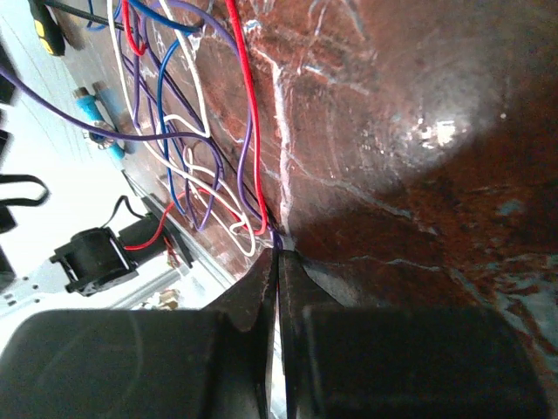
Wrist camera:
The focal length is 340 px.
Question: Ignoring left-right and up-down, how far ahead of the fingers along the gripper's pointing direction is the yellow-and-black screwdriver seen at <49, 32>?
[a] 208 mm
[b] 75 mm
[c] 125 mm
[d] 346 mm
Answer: d

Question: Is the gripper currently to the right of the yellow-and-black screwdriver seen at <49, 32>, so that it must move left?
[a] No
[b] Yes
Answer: b

